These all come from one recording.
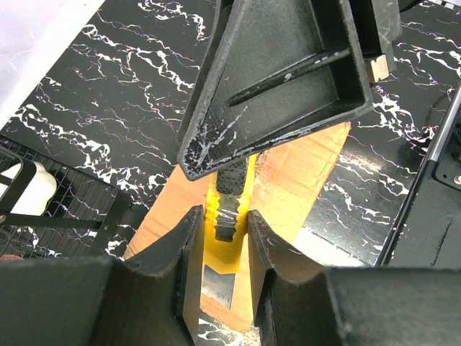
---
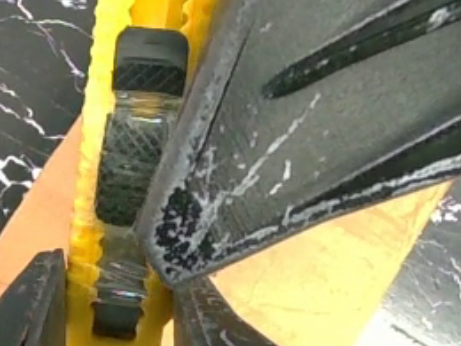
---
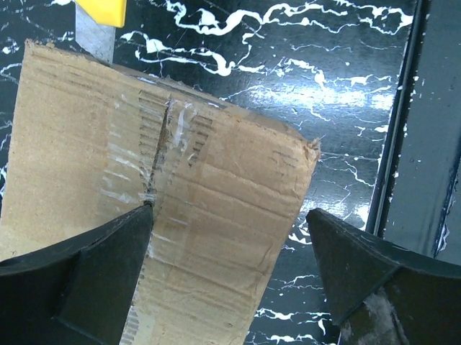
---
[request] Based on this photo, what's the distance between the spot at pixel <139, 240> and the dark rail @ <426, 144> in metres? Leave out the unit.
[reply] 0.303
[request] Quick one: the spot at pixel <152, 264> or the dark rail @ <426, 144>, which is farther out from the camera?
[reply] dark rail @ <426, 144>
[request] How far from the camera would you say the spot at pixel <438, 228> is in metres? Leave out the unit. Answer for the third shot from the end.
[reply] 0.444
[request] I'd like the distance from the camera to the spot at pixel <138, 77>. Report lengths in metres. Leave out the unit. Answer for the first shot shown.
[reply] 0.545
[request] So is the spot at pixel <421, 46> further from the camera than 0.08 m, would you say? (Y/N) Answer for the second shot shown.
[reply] Y
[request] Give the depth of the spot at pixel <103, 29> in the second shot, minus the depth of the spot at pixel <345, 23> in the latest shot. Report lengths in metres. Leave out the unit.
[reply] -0.138
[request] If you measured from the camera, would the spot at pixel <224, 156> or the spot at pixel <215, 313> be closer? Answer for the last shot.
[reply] spot at pixel <224, 156>
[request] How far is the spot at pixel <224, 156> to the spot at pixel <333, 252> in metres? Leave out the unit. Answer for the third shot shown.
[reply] 0.062
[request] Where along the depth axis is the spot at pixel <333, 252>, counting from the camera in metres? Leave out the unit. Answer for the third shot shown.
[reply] 0.115
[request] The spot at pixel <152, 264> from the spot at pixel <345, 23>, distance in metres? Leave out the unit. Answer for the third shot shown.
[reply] 0.282
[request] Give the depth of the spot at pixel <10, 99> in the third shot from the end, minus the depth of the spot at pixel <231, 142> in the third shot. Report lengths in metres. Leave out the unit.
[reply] 0.409
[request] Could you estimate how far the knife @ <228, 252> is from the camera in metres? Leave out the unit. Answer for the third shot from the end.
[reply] 0.148
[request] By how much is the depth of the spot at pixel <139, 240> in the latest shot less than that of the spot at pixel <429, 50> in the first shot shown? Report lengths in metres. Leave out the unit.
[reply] 0.397
